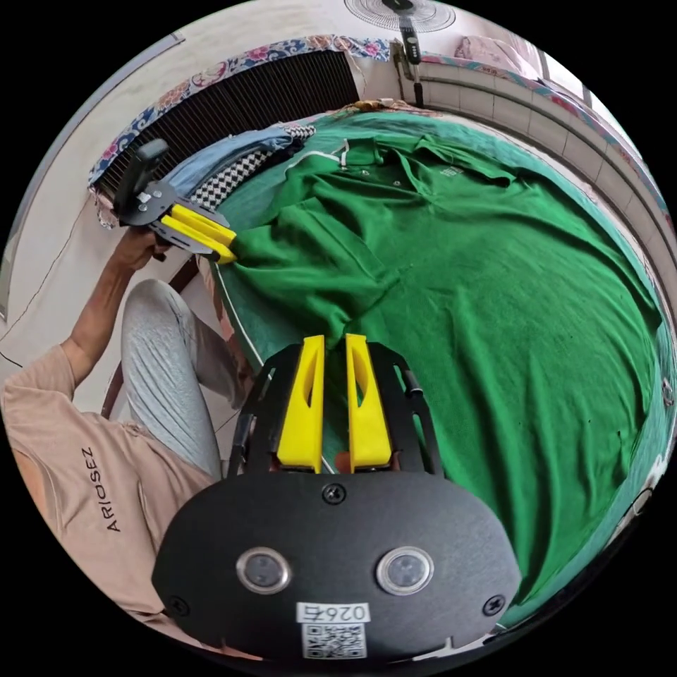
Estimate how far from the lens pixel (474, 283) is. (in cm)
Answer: 18.6 centimeters.
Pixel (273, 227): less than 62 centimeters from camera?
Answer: Yes.
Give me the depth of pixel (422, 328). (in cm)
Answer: 18.6 centimeters.
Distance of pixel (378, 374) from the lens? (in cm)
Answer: 9.0 centimeters.
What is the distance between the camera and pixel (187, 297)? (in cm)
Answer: 107.2 centimeters.
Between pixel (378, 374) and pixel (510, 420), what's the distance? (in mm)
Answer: 167 millimeters.
